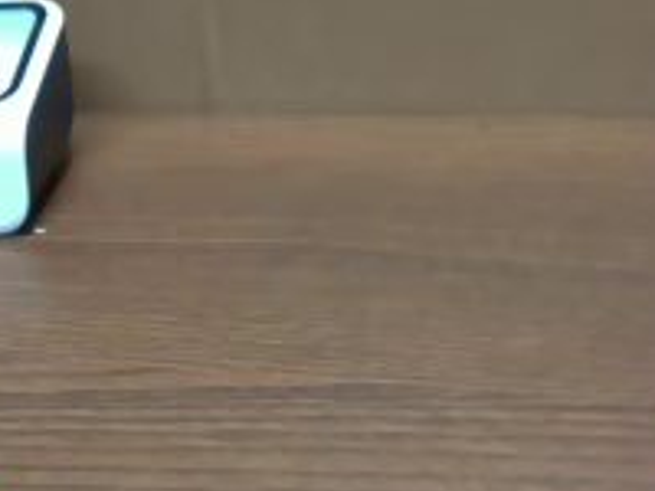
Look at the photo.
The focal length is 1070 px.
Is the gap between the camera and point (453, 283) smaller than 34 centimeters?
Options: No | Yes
No
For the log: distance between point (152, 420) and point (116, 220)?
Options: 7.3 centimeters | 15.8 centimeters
15.8 centimeters
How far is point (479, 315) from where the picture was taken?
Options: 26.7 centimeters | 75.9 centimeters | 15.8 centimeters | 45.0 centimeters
45.0 centimeters
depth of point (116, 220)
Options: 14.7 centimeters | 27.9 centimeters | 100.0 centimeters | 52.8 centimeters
52.8 centimeters
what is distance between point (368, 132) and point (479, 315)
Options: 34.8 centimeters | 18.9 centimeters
18.9 centimeters
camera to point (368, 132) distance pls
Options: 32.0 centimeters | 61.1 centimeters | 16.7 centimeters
61.1 centimeters
